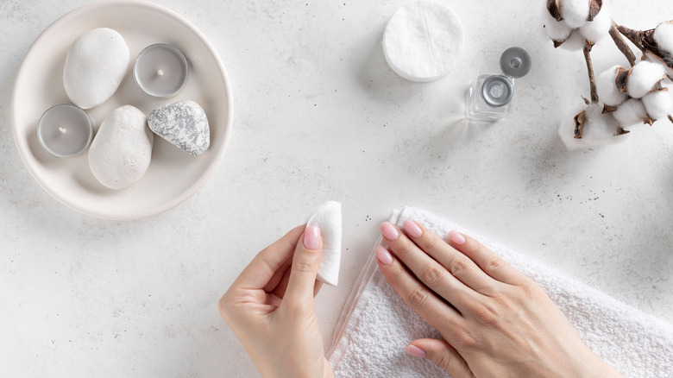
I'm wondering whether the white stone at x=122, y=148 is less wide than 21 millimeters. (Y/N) N.
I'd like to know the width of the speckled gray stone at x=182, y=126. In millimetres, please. Best guess: 31 millimeters.
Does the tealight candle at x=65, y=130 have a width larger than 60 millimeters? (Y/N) N.
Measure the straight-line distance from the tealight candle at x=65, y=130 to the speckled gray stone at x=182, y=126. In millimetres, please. roughly 84 millimeters
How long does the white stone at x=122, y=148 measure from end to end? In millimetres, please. It's about 57 millimeters long.
